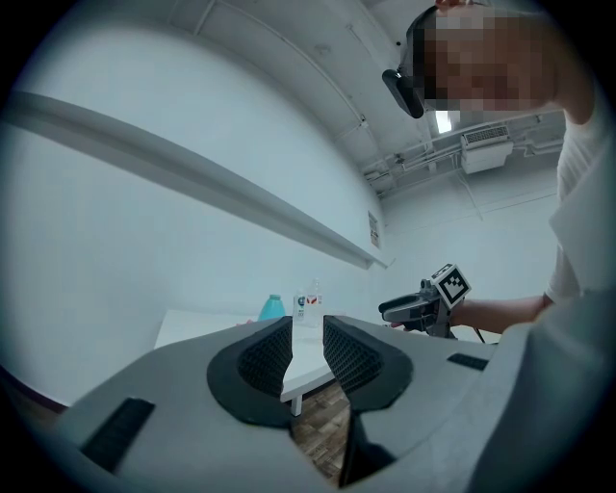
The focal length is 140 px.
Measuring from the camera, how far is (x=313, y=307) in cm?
62.3

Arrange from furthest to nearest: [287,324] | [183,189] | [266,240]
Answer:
[266,240]
[183,189]
[287,324]

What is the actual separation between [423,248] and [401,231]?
1.587ft

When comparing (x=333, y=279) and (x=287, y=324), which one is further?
(x=333, y=279)

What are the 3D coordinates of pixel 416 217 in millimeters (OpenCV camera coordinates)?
(1953, -510, 2231)

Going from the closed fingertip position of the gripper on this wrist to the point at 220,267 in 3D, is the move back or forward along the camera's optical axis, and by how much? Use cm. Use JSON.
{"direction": "forward", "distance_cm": 59.0}

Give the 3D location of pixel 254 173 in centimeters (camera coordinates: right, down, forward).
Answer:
(-31.0, -42.5, 78.5)

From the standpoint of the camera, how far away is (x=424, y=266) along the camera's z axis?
1.95 meters

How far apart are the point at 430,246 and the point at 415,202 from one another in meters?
0.87

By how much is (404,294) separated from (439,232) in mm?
1174

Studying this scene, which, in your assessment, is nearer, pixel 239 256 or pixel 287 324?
pixel 287 324

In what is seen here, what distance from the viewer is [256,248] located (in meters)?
0.87

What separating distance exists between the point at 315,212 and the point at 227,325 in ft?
3.06

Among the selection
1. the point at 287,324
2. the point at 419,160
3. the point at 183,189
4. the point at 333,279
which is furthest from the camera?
the point at 419,160

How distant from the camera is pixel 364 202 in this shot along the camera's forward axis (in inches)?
78.61

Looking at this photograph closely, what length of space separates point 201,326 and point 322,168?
59.05 inches

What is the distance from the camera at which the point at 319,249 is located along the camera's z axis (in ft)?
4.23

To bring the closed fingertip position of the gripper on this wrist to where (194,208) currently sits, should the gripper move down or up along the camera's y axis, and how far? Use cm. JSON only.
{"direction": "up", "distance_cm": 25.0}

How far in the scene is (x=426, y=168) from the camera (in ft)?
7.00

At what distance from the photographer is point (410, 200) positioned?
2.36 metres

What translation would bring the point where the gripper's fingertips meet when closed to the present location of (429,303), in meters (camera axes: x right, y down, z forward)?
(0.230, 0.060, 0.113)

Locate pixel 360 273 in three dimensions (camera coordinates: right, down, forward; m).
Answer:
(0.679, 0.361, 1.775)

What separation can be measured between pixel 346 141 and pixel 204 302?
2415 mm

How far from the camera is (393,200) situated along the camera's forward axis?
2.59 metres

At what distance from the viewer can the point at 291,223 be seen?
43.88 inches

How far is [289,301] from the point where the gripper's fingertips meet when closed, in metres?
0.93

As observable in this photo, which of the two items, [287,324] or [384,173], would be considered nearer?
[287,324]
